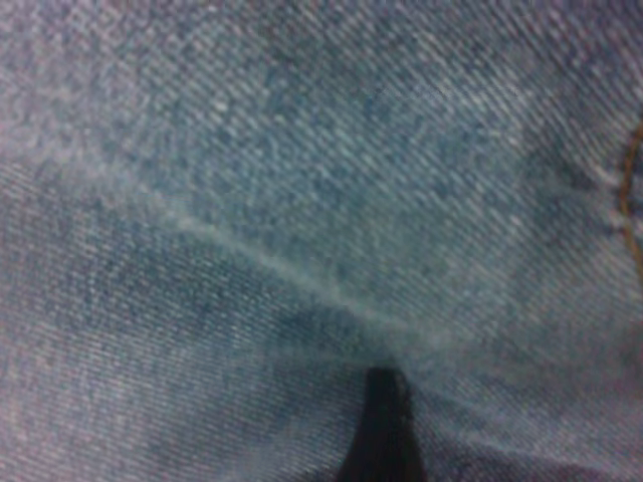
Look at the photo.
Can you measure point (502, 374) to point (283, 427) (centimeters)?
4.4 cm
Would you say point (475, 452) lies more than 20 cm from where the camera is?
no
depth of point (299, 447)
(in centimeters)
12.4 cm
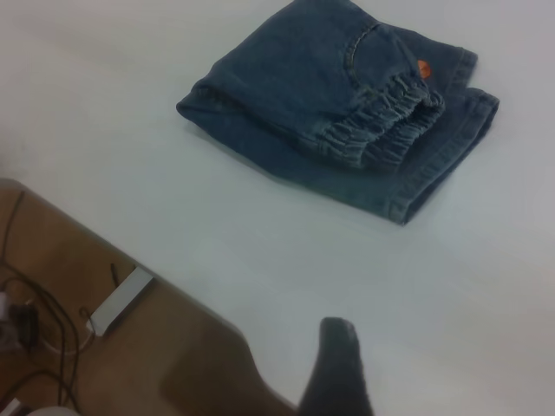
Can you measure point (75, 159) to point (152, 55) (centimeters)?
14.9 cm
Would you say point (74, 203) lies more than 20 cm from where the camera is?
yes
depth of point (307, 325)
(in centimeters)
41.2 cm
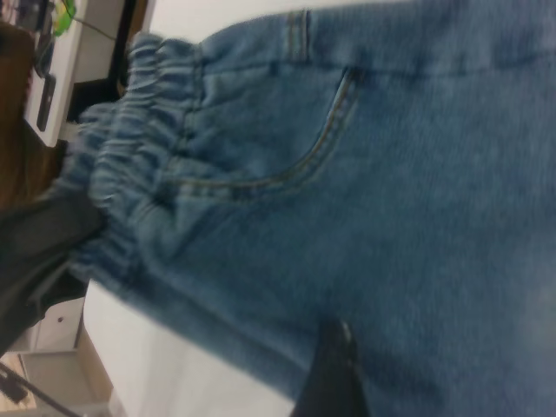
Can you measure point (195, 400) to point (140, 399) (centimeters)?
11.7 cm
Would you say point (110, 327) lies more than 100 cm from where the camera is?
no
depth of point (175, 400)
(in centimeters)
46.9 cm
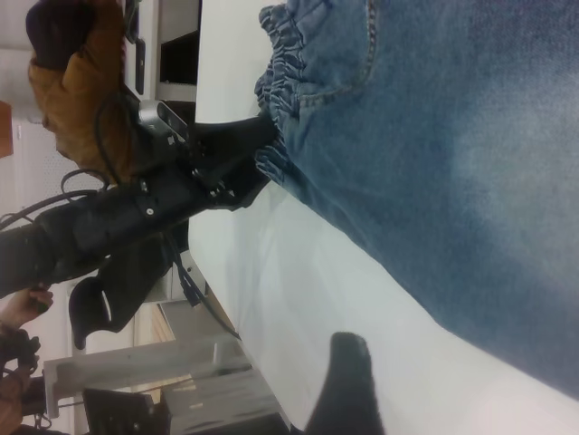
Can you measure point (228, 420) to point (261, 236) (centimeters)?
94.1 cm
Would you say point (261, 236) lies more than 30 cm from where the camera is?
yes
depth of point (233, 72)
(in centimeters)
63.9 cm
